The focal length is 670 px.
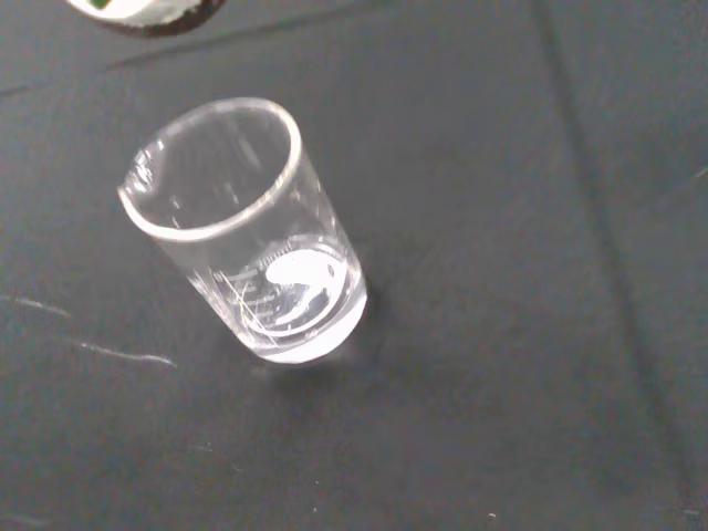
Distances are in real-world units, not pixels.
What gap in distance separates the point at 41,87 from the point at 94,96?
0.198 ft

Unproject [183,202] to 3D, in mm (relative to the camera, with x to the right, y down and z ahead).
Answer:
(-73, -27, 283)

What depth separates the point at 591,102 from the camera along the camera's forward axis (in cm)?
35.1

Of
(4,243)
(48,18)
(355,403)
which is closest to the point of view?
(355,403)

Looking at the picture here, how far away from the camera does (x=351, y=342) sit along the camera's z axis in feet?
0.987

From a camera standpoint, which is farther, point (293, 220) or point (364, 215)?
point (364, 215)

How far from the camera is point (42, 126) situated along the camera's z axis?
1.588 ft

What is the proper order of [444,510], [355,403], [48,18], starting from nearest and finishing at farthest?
1. [444,510]
2. [355,403]
3. [48,18]

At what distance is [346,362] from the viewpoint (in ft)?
0.968

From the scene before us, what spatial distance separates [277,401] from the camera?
0.293m

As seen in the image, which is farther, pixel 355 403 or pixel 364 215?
pixel 364 215

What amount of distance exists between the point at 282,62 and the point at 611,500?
0.336 m

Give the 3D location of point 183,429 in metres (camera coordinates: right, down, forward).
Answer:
(-0.076, 0.072, 0.297)

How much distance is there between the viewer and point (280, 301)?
27.8 cm

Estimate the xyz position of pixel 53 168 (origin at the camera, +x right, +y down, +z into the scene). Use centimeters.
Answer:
(-19.9, -6.5, 44.9)

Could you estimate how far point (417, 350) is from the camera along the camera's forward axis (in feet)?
0.948

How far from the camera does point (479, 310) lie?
0.961 ft

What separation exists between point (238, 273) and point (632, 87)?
227 millimetres

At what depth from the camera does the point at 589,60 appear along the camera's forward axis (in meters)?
0.371

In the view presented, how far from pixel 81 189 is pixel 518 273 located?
279 mm

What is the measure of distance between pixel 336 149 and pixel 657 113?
0.545 ft

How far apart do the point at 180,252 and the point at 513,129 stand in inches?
7.53

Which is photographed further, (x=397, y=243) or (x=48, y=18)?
(x=48, y=18)
